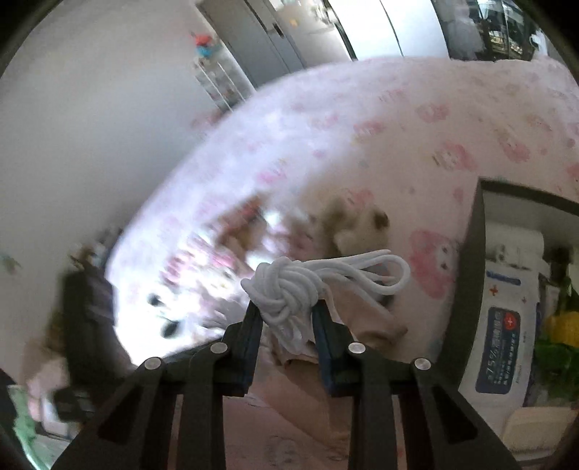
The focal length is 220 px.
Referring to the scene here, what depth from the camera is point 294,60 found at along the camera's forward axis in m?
1.77

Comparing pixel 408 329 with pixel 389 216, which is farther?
pixel 389 216

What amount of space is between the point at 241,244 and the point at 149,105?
212.5cm

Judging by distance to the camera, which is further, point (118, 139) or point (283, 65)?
point (283, 65)

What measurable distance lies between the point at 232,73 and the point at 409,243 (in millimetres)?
2830

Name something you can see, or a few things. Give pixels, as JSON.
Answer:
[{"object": "dark box", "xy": [474, 275]}]

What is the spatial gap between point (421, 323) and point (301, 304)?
0.556 ft

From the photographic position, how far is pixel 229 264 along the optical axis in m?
0.33

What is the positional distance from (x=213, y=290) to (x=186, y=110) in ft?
7.40

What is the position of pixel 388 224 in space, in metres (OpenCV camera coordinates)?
(0.140, -0.032, 0.286)

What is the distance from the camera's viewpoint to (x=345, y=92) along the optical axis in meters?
0.61

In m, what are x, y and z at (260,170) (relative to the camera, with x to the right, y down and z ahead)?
(-0.065, -0.191, 0.526)

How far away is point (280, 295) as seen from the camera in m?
0.12

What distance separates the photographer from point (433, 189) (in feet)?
0.91

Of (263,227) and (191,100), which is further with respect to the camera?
(191,100)

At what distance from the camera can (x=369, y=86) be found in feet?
1.86

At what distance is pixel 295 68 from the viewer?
184.8 centimetres

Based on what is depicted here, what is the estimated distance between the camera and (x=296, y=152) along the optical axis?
0.50 metres
